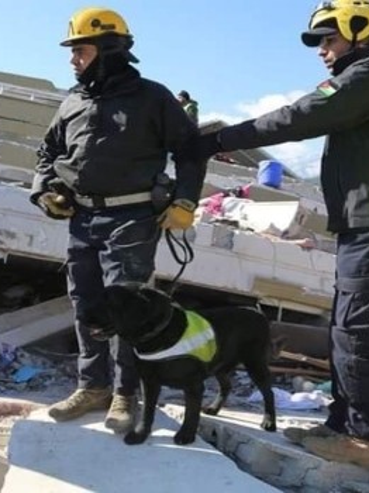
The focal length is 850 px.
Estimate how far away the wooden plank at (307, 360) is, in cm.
591.4
